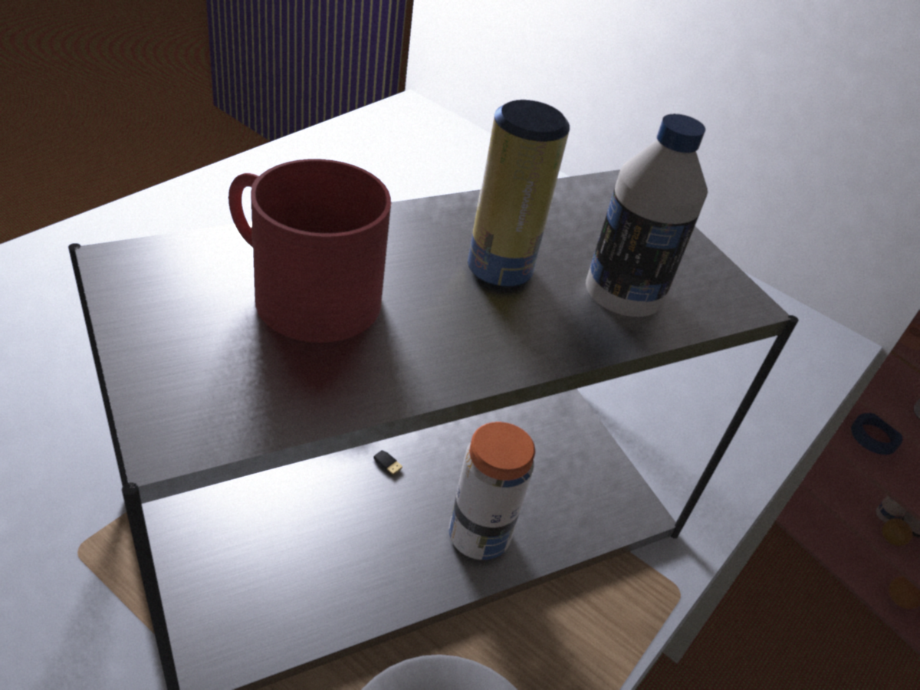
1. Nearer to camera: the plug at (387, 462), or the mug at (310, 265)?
mug
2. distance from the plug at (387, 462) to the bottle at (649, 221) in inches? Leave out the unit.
15.9
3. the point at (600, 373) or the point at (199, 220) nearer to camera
point at (600, 373)
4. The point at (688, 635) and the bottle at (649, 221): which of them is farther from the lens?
point at (688, 635)
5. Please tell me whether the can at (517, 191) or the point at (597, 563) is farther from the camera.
point at (597, 563)
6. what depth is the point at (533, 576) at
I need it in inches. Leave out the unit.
31.0
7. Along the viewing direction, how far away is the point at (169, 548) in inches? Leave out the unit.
29.7
